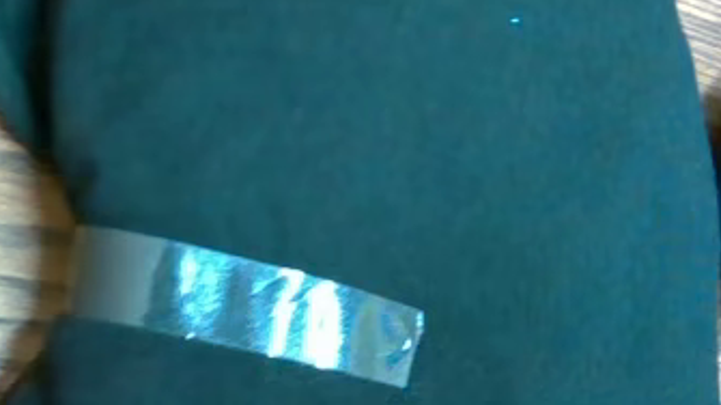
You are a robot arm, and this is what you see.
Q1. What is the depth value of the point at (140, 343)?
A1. Roughly 3.6 inches from the viewpoint.

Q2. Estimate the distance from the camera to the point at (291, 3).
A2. Maybe 4.6 inches.

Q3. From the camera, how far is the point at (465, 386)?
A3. I'd estimate 4.5 inches.

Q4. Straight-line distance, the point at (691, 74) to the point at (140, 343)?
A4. roughly 5.4 inches

